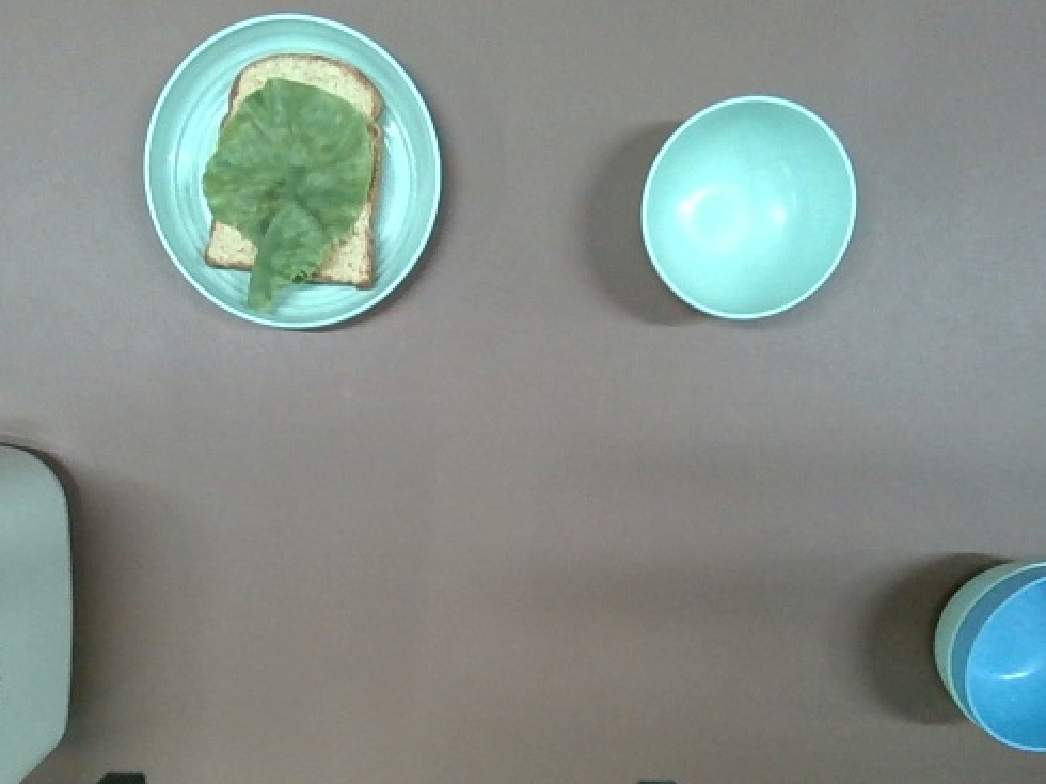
If the green bowl at [748, 204] were pushed sideways toward the image's middle, would it go right or left?
Answer:
Left.
If the arm reached for the image centre instead of the blue bowl at [1027, 637], which way would it need to shift to reach the blue bowl at [1027, 637], left or right?
Answer:
Right.
